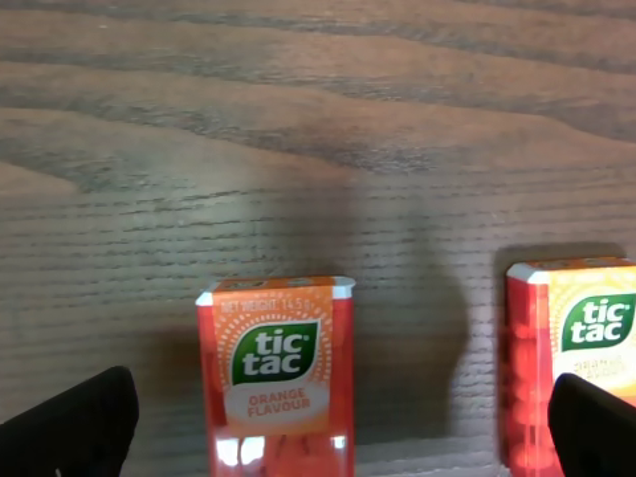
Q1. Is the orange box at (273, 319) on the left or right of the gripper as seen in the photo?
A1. Left.

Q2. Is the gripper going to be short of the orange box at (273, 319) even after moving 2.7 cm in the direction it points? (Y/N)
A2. N.

